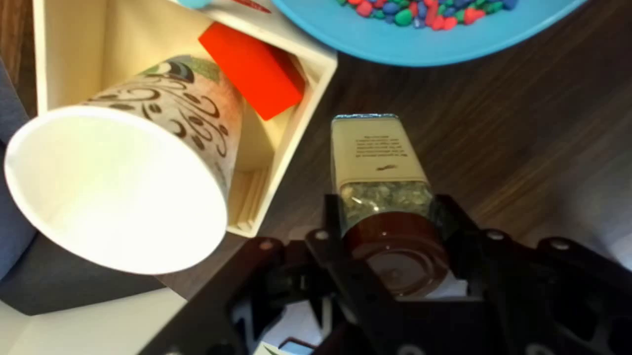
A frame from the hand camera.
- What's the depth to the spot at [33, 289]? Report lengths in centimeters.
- Around 111.8 centimeters.
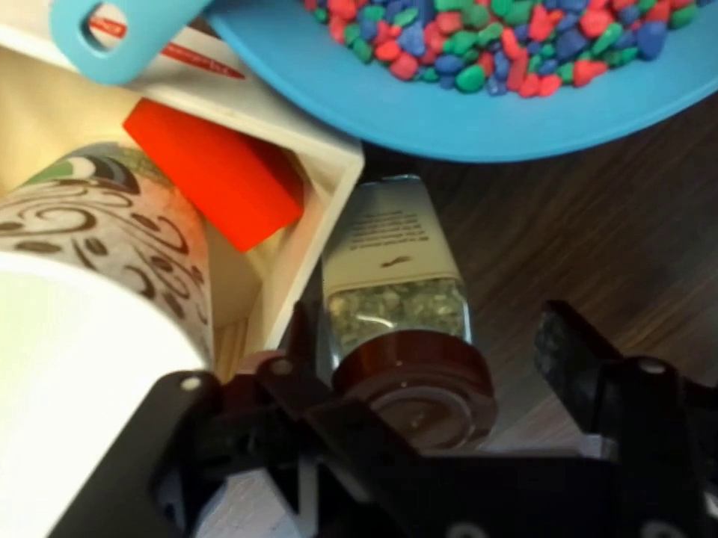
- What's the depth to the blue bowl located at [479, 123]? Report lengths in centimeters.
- Around 15.1 centimeters.
